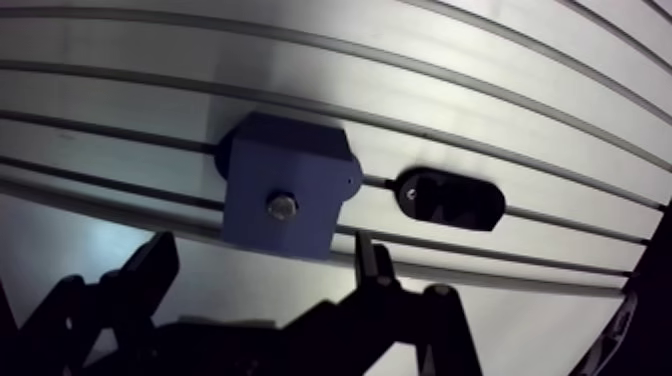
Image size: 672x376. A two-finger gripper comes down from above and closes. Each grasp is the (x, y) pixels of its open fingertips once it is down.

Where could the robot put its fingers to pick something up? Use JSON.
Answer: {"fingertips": [[447, 228], [458, 169]]}

